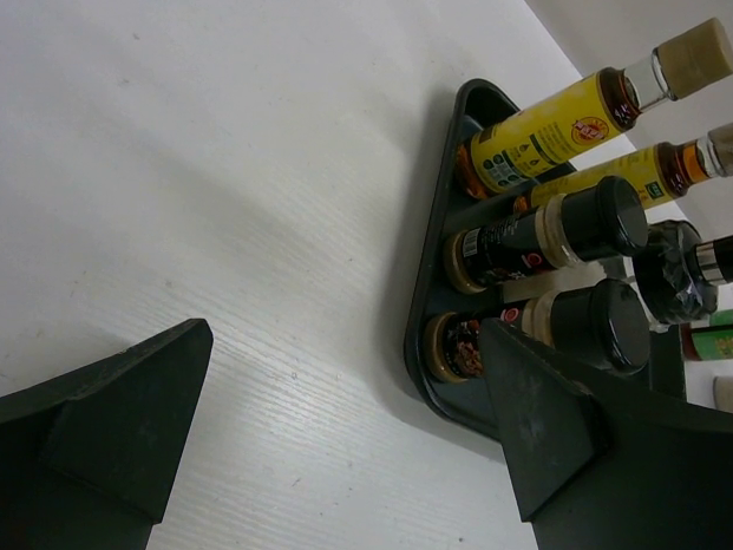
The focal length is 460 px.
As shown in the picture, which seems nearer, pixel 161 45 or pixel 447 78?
pixel 161 45

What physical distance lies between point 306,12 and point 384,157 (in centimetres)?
9.4

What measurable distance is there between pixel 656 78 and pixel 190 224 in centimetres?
23.4

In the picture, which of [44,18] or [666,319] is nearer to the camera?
[44,18]

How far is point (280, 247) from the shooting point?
0.717ft

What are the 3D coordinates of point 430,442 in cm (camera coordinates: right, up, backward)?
(3.5, -9.1, -25.1)

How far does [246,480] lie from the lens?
0.18 metres

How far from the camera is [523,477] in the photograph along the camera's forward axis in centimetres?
11.2

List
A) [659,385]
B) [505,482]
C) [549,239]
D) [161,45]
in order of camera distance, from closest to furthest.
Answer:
[161,45]
[549,239]
[505,482]
[659,385]

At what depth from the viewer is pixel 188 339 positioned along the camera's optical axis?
0.13 meters

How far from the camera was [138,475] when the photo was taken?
0.10 metres

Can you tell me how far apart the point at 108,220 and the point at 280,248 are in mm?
74

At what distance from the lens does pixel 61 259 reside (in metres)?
0.16

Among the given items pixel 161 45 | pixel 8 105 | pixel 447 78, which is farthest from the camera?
pixel 447 78

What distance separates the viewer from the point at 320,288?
22.8 cm

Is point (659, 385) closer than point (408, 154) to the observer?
No

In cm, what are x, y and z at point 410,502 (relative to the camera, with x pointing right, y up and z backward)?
(2.2, -11.6, -23.3)

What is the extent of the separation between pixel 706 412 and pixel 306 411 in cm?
16.3

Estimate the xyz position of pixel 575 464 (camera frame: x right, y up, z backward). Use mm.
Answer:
(39, -35, -85)

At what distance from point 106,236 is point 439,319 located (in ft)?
0.56

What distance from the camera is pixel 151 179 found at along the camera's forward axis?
18.7cm

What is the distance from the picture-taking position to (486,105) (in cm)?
33.7

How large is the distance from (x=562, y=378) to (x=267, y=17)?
0.24m
